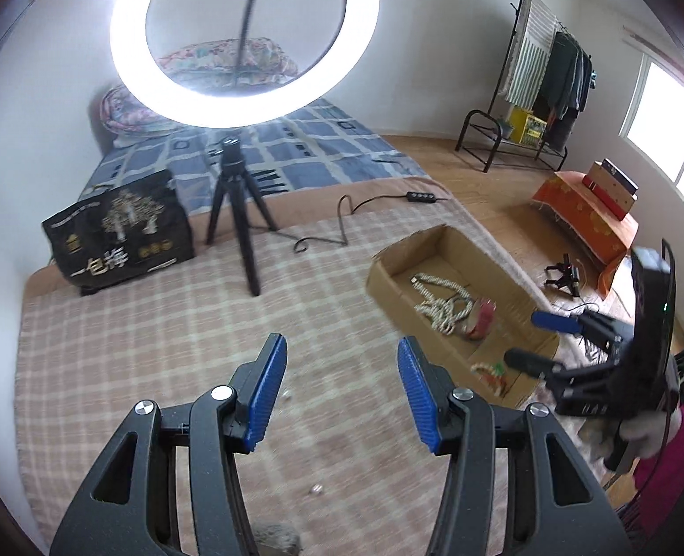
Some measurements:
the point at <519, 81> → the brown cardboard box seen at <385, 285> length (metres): 1.942
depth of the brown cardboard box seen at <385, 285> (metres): 0.321
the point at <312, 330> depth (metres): 0.328
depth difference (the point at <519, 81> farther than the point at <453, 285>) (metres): 0.777
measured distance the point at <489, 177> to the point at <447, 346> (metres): 1.693
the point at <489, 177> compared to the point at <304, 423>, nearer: point at <304, 423>
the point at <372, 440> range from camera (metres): 0.249
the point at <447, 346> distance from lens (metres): 0.266
